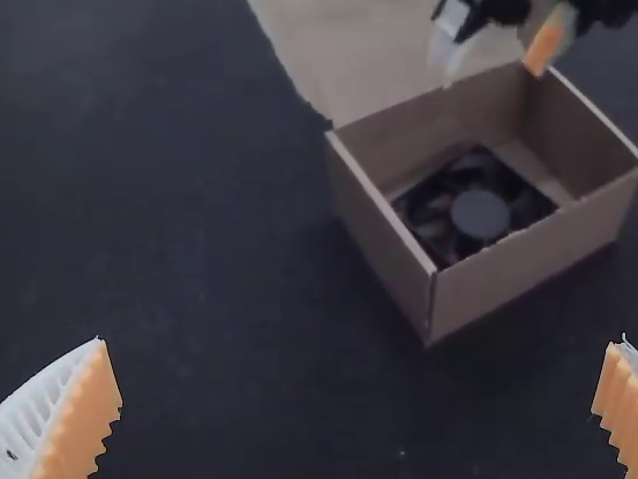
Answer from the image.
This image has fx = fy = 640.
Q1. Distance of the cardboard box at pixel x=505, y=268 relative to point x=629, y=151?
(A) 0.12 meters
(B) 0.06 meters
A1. (A) 0.12 meters

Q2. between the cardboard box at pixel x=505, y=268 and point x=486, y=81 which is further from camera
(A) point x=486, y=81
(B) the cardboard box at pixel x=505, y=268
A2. (A) point x=486, y=81

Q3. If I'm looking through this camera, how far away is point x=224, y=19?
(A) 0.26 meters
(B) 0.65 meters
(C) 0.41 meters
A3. (B) 0.65 meters

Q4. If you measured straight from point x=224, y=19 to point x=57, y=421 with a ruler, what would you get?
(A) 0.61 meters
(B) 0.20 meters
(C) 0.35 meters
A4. (A) 0.61 meters

